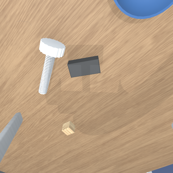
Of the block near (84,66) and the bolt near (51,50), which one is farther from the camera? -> block
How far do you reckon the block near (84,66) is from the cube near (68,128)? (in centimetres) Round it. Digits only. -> 16
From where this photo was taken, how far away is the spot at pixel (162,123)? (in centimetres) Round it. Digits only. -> 32
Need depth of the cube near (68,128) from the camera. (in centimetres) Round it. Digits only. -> 30
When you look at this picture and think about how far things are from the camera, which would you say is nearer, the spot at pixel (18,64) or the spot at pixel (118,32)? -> spot at pixel (118,32)
